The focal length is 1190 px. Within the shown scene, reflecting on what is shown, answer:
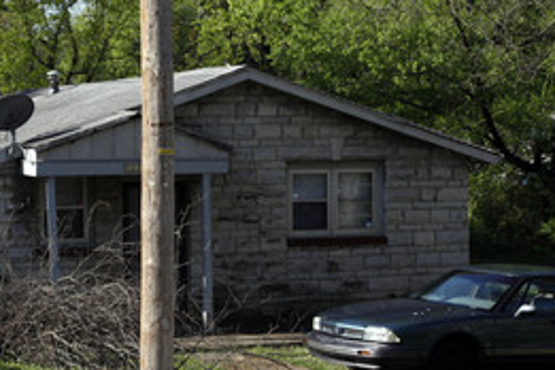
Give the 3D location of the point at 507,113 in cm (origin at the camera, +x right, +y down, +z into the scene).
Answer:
(569, -178, 3011)

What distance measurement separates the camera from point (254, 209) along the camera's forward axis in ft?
63.3

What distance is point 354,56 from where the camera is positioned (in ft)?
98.0

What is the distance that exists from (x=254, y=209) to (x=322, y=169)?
1376mm

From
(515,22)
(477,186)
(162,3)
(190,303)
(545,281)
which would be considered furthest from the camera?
(477,186)

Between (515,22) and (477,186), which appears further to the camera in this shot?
(477,186)

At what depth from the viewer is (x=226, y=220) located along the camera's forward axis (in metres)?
19.2

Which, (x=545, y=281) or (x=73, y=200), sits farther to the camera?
(x=73, y=200)

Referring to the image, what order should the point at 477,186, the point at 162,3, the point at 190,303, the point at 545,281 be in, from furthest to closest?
1. the point at 477,186
2. the point at 190,303
3. the point at 545,281
4. the point at 162,3

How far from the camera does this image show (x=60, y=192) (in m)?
18.5

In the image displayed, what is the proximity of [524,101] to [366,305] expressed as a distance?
16933 millimetres

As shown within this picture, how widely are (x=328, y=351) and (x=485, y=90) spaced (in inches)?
676

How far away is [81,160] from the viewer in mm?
16887

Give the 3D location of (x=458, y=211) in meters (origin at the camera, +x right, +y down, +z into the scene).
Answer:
(3.10, 0.45, 20.82)

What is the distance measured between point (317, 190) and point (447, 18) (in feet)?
34.0

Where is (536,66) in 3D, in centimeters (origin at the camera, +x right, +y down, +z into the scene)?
(601, -275, 2818)

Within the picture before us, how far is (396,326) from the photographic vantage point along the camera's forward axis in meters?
13.2

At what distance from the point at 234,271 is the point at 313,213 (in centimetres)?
171

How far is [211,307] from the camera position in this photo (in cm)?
1775

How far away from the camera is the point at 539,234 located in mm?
31986

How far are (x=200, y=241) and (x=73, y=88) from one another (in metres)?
7.77

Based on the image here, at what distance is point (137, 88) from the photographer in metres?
20.6
